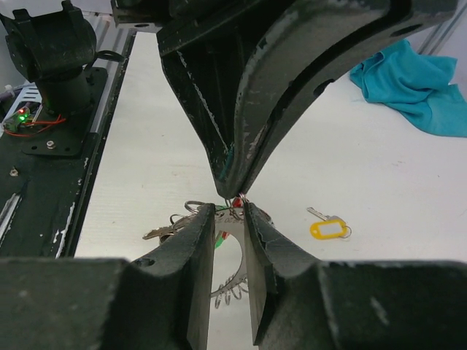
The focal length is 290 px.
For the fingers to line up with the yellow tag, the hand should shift 127 mm to the right.
